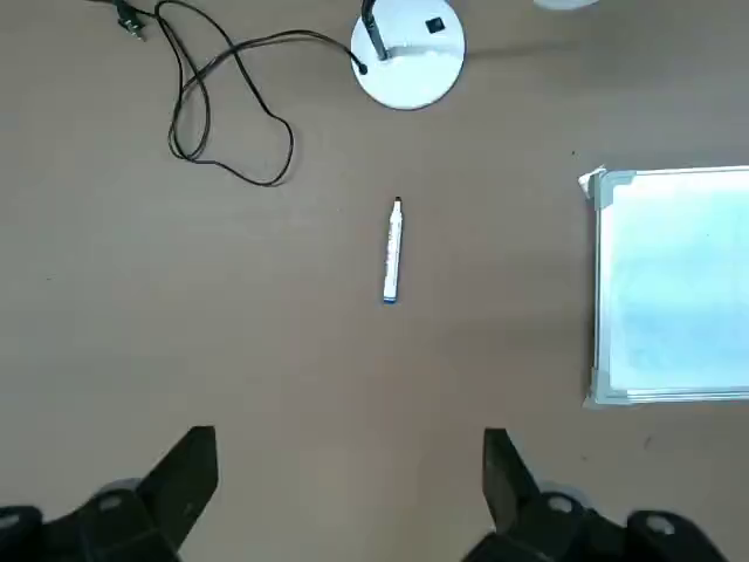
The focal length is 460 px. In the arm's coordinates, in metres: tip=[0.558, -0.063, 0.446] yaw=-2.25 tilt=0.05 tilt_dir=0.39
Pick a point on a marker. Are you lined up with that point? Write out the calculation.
Marker: pixel (391, 253)
Where the gripper would land: (390, 292)
Error right in the image ≈ 0.001 m
Error up in the image ≈ 0.050 m
Image right, in the arm's axes = (cos(yaw), sin(yaw)) = (cos(-2.25), sin(-2.25)) = (-0.628, -0.778)
Image up, in the arm's axes = (-sin(yaw), cos(yaw)) = (0.778, -0.628)
Move = error right × image right + error up × image up = 0.001 × (-0.628, -0.778) + 0.050 × (0.778, -0.628) = (0.038, -0.032) m
Target = tip + move = (0.558, -0.063) + (0.038, -0.032) = (0.596, -0.095) m
Distance to move = √(0.038² + (-0.032)²) = 0.050 m
Lined up (within 0.02 m)? 0.050 ≥ 0.02, so no
